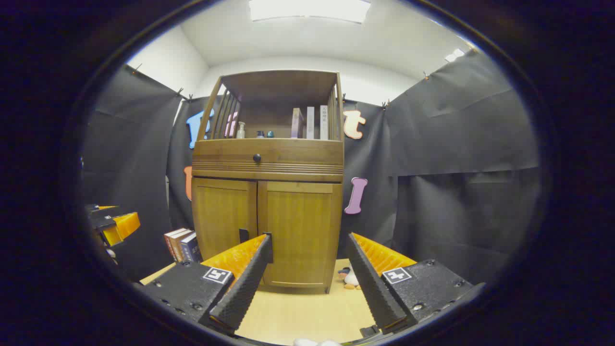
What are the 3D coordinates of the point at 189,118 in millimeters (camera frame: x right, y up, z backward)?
(-1119, 622, -1015)

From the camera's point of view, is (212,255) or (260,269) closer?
(260,269)

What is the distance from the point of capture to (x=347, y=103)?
1.195m

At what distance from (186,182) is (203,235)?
33.27 inches

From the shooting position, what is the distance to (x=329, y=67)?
1.258 m

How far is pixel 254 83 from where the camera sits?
2.205 ft

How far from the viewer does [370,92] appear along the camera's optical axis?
1.255 meters

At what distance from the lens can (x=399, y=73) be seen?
131.8cm

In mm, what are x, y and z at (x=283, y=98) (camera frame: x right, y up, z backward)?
(-156, 557, -836)

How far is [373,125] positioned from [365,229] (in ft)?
3.199

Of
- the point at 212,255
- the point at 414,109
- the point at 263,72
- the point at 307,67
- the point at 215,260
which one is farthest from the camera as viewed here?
the point at 307,67

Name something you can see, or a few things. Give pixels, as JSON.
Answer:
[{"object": "light wooden counter", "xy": [298, 315]}]

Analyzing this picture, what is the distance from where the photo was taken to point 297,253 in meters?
0.475

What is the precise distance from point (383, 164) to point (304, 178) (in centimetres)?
88.8

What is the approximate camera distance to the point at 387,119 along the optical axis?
117.5cm

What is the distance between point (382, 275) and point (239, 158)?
0.517m

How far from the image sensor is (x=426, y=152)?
2.392ft

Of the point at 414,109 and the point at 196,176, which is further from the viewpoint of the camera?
the point at 414,109
